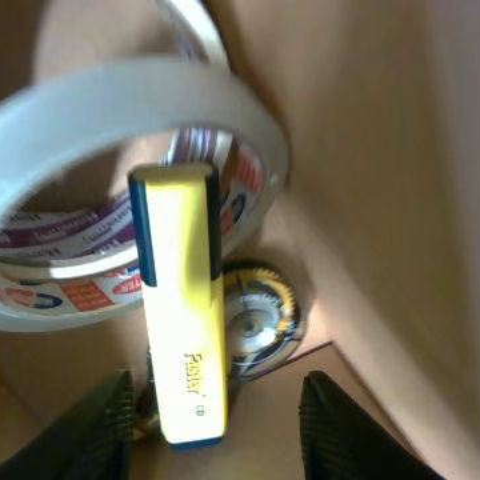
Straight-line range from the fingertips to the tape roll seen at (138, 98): 64 mm.
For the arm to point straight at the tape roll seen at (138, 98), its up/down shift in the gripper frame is 60 mm up.
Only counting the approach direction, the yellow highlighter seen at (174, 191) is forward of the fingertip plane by 37 mm.
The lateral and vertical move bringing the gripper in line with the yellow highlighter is 9 mm to the left and 34 mm up.
